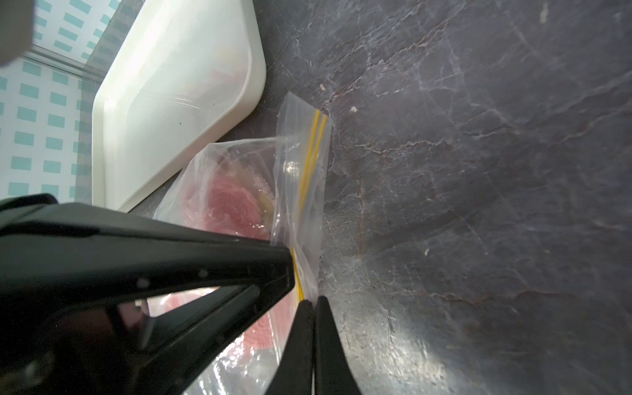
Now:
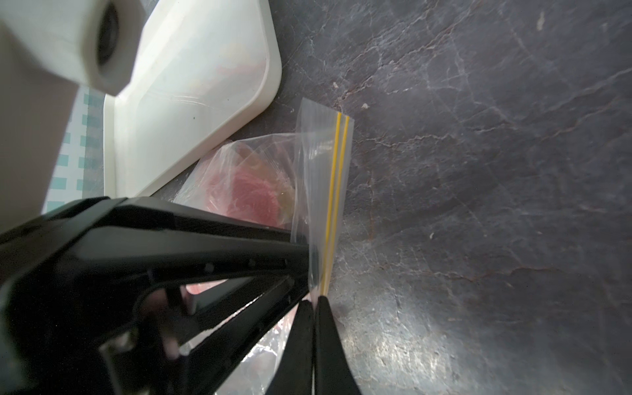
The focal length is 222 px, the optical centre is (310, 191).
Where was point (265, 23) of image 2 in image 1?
[249, 22]
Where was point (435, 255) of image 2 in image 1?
[431, 274]
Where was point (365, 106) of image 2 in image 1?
[354, 109]
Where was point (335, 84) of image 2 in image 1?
[322, 86]
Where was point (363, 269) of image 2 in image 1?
[353, 287]
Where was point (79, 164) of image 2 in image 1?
[71, 170]
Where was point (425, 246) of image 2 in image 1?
[419, 263]
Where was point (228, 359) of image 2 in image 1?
moved
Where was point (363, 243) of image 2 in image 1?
[353, 258]
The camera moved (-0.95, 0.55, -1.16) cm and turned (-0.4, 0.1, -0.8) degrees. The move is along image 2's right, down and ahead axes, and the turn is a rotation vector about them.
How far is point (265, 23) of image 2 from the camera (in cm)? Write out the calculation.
Match in image 1: (249, 22)
Lens distortion: small, but non-square pixels can throw off triangulation
Depth ≈ 18.4 cm
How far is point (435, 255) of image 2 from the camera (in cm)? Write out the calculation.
Match in image 1: (431, 274)
Lens distortion: small
Without the rotation = (431, 274) rotated by (0.4, -0.1, 0.8) degrees = (429, 274)
Shift in y = 274 - 255 = 19 px
Pixels from centre = 274 - 191 = 83 px
Depth = (focal length × move down - pixels from centre × move ahead) / shift = (222 × 0.55 - 83 × (-1.16)) / 19 = (122.1 - (-96.28)) / 19 = 218.38 / 19 = 11.5 cm
